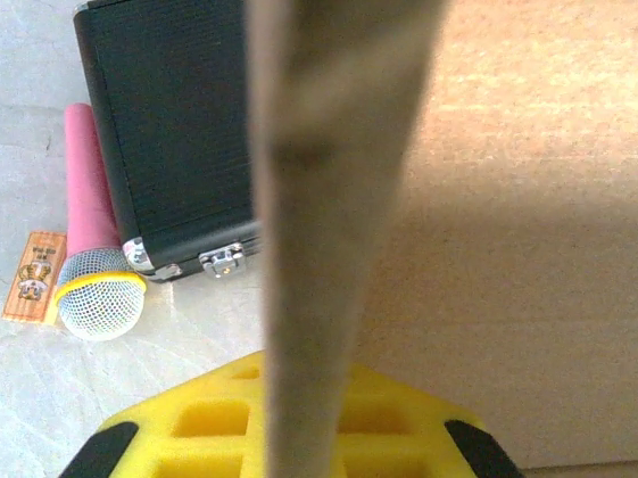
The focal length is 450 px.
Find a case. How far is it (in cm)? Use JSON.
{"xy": [160, 46], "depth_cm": 29.8}
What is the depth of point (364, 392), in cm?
7.2
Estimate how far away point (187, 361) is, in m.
0.285
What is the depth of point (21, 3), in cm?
40.4
